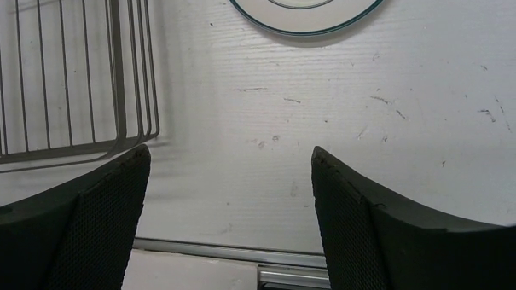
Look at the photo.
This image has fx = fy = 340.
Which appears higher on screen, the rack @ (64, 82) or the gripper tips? the rack @ (64, 82)
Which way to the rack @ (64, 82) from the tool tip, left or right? left
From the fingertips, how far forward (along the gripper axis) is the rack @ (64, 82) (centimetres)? 19.9
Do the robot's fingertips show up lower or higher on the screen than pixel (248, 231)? higher
